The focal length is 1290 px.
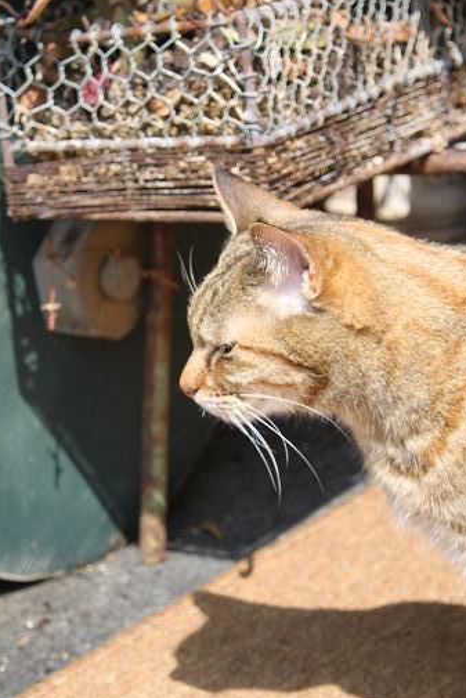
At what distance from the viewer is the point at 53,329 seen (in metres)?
2.66

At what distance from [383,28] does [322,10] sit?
22cm

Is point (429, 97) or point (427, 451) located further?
point (429, 97)

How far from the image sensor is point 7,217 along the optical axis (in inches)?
102

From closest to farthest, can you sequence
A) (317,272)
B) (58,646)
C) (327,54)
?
(317,272) → (327,54) → (58,646)

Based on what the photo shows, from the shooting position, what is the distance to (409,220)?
3.81 metres

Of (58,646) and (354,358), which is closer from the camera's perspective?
(354,358)

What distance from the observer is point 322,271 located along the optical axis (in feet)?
6.33

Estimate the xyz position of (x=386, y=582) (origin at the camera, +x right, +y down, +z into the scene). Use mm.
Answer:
(330, 502, 2777)

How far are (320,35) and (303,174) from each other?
0.26 m

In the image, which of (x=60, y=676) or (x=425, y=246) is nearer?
(x=425, y=246)

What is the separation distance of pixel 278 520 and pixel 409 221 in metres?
1.08

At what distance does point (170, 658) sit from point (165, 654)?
2 cm

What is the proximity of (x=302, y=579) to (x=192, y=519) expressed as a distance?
0.51 m

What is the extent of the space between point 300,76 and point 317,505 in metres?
1.34

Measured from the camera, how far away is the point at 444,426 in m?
2.00

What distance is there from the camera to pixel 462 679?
2439mm

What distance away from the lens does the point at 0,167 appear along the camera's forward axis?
2.54 meters

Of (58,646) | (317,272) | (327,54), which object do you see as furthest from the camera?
(58,646)

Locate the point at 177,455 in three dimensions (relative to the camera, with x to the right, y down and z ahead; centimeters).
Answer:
(-14, 26, 316)

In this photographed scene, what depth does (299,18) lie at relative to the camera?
7.29 ft

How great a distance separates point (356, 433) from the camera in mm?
2121

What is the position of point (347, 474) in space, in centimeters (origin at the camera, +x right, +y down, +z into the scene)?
(30, 33, 340)
